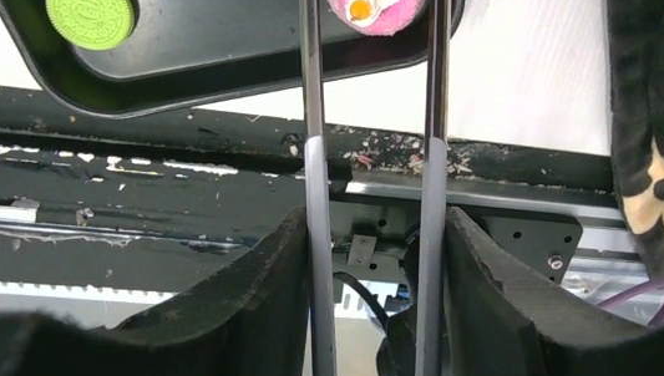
Between the surface at (633, 31) and the surface at (583, 164), the one lying at greater depth is the surface at (583, 164).
From where the picture was taken, the surface at (14, 36) is about 295 mm away.
The surface at (506, 223) sits 382 mm from the camera.
Of the surface at (640, 218) and the surface at (366, 323), the one with the larger depth is the surface at (366, 323).
Looking through the camera, the surface at (613, 235) is about 399 mm away.
A string stretched from the surface at (506, 223) to the surface at (14, 36) would measure 324 mm.
